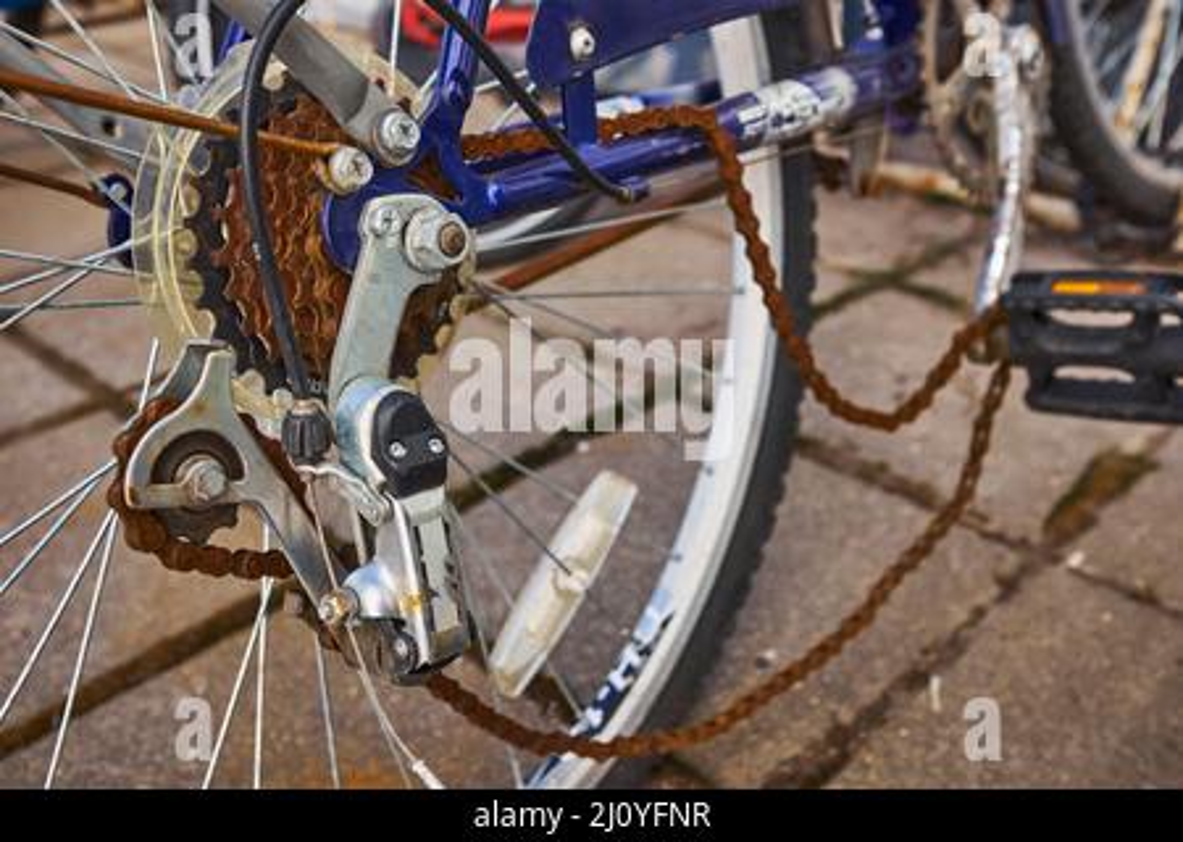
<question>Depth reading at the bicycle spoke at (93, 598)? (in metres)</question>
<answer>0.850 meters</answer>
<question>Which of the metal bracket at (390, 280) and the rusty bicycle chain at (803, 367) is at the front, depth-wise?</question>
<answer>The metal bracket</answer>
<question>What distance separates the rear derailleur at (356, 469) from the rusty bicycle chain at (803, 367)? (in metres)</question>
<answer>0.245 meters</answer>
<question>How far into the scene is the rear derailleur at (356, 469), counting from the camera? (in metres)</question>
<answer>0.730 meters</answer>
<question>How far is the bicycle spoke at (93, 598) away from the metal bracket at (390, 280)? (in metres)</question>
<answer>0.209 meters</answer>
